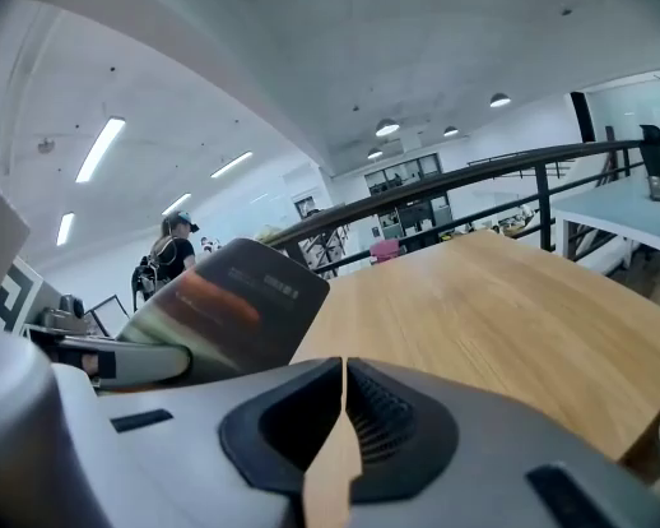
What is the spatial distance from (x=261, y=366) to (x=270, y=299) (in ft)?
0.199

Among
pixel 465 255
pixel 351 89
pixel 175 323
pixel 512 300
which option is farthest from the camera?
pixel 351 89

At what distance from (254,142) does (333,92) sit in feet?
7.312

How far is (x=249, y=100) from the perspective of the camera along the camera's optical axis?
4.178ft

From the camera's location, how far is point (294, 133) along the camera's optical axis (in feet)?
7.670

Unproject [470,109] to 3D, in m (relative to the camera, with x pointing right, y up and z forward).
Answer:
(3.910, 4.436, 3.754)

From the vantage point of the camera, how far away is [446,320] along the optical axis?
1.133 ft

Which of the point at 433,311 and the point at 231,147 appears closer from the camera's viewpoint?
the point at 433,311

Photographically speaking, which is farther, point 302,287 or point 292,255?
point 292,255

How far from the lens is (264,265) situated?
185 mm

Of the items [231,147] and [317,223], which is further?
[231,147]

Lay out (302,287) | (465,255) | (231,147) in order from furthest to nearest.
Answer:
(231,147), (465,255), (302,287)

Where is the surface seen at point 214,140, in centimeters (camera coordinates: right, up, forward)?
(-277.3, 291.6, 378.5)

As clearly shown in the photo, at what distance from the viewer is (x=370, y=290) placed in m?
0.595

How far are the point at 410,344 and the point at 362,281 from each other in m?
0.358

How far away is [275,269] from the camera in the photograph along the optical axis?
187mm

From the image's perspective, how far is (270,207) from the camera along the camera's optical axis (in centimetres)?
504.7

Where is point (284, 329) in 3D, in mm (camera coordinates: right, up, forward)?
(-42, -60, 169)

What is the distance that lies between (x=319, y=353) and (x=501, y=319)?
38.4cm

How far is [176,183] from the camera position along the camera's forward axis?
15.113 ft

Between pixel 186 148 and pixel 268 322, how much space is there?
5491 mm

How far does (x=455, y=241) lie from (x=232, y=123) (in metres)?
4.884

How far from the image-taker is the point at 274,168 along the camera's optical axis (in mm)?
4675
